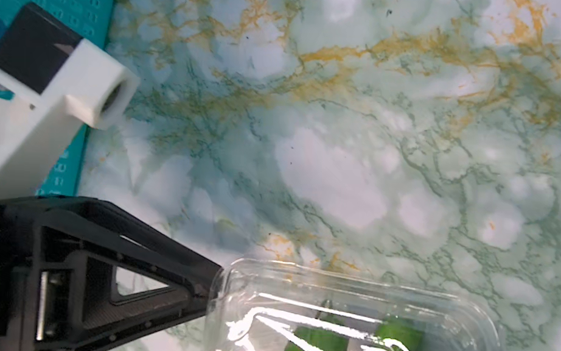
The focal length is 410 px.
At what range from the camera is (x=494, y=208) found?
18.3cm

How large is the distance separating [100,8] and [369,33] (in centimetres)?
23.5

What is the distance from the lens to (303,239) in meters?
0.24

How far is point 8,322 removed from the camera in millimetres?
175

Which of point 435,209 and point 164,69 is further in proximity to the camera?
point 164,69

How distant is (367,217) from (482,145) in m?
0.07

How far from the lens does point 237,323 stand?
0.821 ft

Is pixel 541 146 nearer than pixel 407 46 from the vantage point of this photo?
Yes

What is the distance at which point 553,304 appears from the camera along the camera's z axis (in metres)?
0.16

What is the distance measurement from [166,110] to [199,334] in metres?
0.15

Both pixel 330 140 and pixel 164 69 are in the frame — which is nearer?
pixel 330 140

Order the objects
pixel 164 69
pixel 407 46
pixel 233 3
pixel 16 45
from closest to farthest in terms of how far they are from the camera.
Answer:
pixel 16 45
pixel 407 46
pixel 233 3
pixel 164 69

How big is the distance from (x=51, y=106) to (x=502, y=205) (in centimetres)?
20.4

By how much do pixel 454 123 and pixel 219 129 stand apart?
155mm

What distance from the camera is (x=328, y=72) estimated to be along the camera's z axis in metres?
0.25

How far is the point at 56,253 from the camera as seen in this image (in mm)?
187

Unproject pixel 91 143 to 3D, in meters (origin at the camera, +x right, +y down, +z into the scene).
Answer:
(-0.149, -0.021, 0.364)

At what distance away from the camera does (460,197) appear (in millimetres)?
192

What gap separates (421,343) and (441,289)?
0.090 feet

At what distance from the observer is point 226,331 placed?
25.4 centimetres

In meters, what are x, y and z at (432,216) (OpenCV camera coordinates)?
(0.078, 0.019, 0.198)

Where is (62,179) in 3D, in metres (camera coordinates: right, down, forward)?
(-0.170, 0.006, 0.359)

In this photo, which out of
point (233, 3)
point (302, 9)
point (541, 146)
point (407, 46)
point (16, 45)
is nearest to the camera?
point (541, 146)
